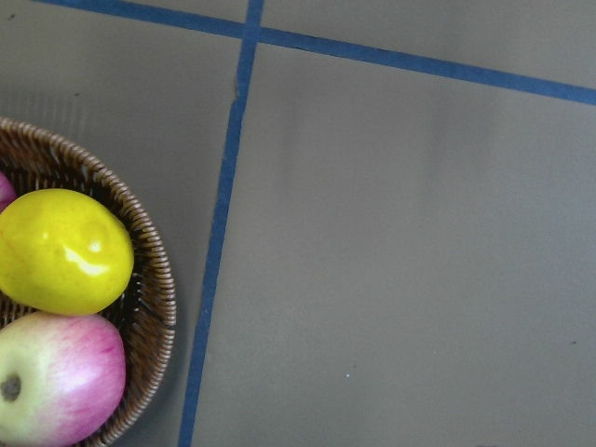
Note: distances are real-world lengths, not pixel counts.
spatial distance the point at column 399, row 160 to the point at column 268, row 140: 9.1 centimeters
depth of the point at column 159, row 189: 30.3 centimeters
the point at column 552, row 75 depth from viewpoint: 29.0 centimeters
the point at column 9, row 200 / the point at column 315, row 243 distance: 19.8 centimeters
the point at column 9, row 200 camera range: 26.7 centimeters
the point at column 268, row 140 z-depth: 29.7 centimeters
